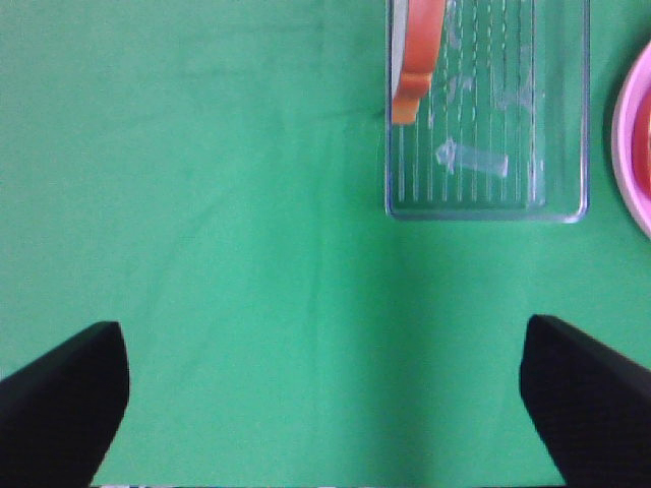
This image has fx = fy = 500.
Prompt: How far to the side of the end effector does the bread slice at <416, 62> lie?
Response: Right: 0.052 metres

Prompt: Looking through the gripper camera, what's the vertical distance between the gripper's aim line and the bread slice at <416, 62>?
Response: Up: 0.057 metres

